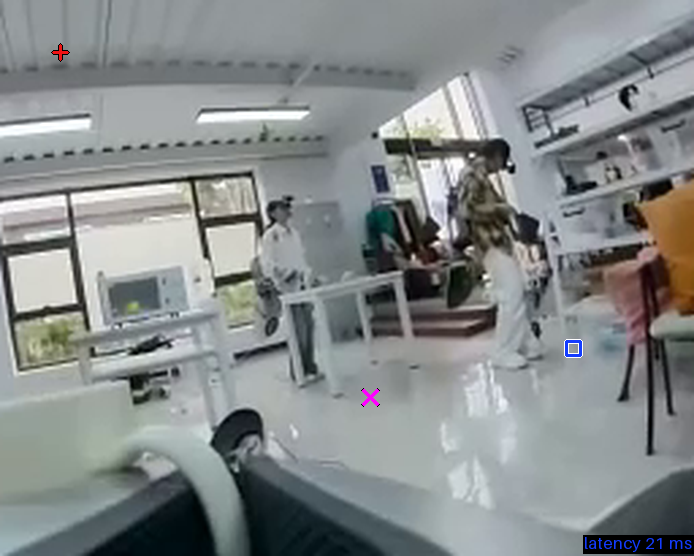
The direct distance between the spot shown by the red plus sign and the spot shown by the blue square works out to 443cm.
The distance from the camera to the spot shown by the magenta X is 285cm.
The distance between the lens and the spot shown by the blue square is 295cm.
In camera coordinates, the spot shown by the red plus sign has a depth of 234cm.
